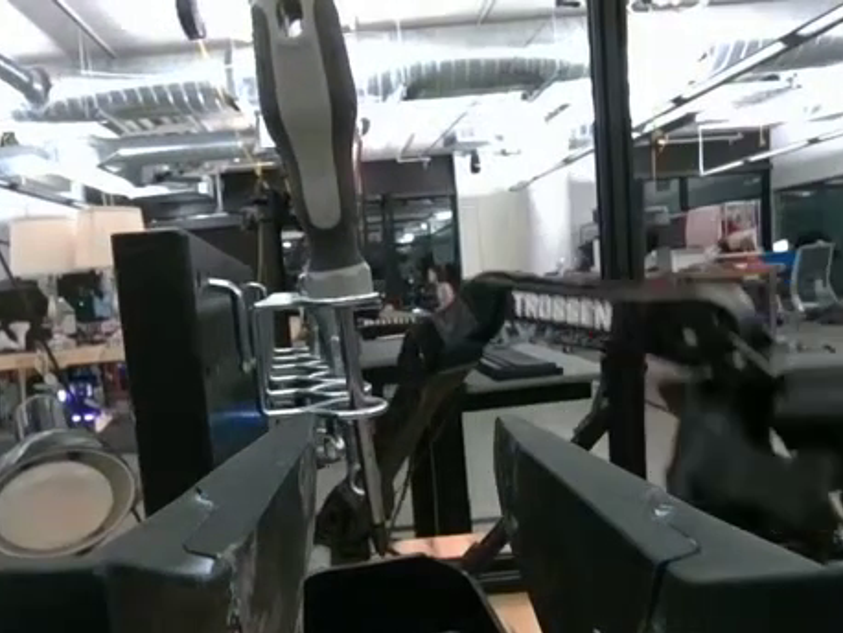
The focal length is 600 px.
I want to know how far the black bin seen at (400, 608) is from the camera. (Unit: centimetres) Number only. 38.0
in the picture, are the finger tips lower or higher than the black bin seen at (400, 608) higher
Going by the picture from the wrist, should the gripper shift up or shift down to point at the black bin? down
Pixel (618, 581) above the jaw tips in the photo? no
